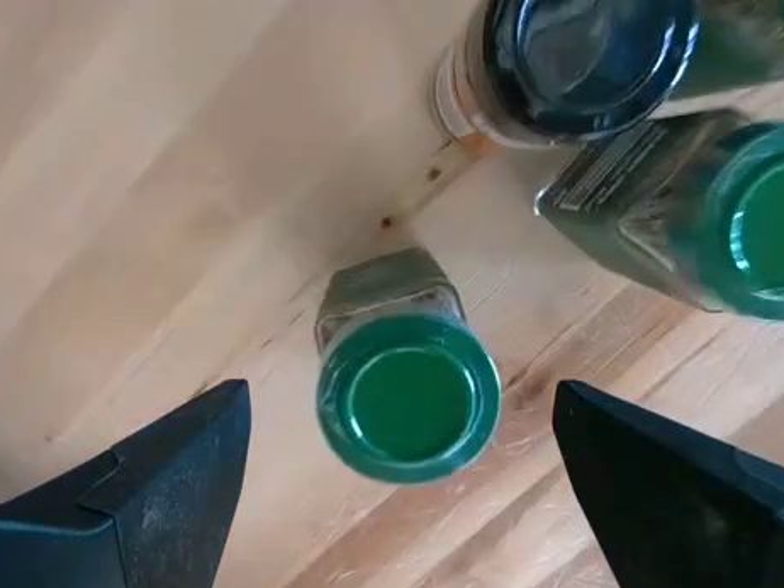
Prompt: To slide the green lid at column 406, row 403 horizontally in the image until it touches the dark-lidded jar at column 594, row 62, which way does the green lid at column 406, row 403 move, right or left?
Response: Right.

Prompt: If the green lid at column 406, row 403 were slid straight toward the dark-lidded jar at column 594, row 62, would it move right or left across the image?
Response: Right.

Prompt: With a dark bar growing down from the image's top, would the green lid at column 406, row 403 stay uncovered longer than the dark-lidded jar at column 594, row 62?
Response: Yes.

